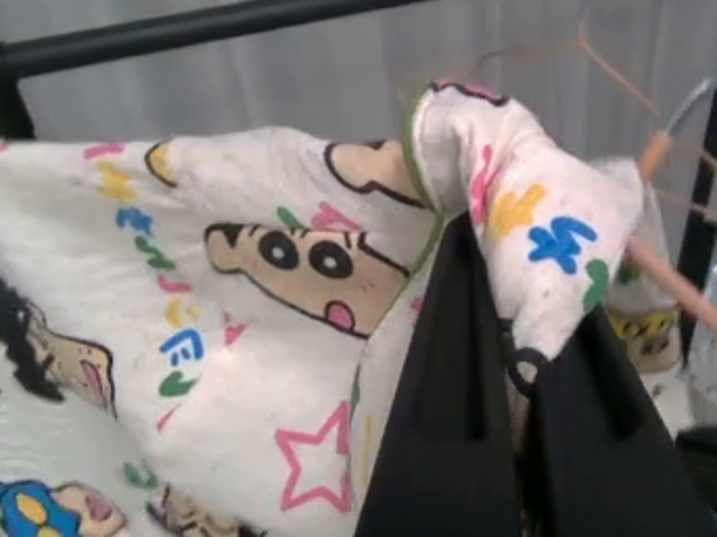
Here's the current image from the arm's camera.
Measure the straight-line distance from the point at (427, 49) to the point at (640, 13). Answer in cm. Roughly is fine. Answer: 44 centimetres
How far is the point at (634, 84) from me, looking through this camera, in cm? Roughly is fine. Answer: 134 centimetres
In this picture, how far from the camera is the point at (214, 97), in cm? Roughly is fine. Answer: 114 centimetres
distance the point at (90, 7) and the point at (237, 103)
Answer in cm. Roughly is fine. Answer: 25 centimetres
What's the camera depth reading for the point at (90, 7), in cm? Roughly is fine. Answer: 101 centimetres
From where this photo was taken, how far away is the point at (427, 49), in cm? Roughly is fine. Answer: 118 centimetres
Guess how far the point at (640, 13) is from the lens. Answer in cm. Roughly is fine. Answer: 124 centimetres
